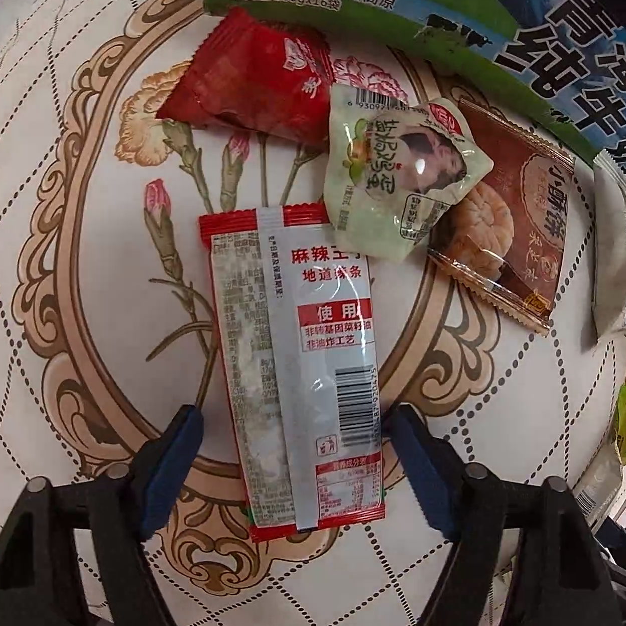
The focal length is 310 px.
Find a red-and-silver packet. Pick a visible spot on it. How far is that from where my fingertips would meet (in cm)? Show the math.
Where the fingertips would meet: at (294, 405), depth ≈ 13.1 cm
Red-and-silver packet: at (291, 298), depth ≈ 9.6 cm
Forward = object depth - fingertip depth = 9.6 - 13.1 = -3.5 cm
Right of the fingertips ≈ -0.1 cm
Down from the fingertips ≈ -4.3 cm
Total distance = sqrt(forward^2 + right^2 + down^2) = sqrt((-3.5)^2 + (-0.1)^2 + (-4.3)^2) = 5.5 cm
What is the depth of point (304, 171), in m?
0.097
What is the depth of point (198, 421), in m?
0.098
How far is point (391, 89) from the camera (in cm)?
9.4
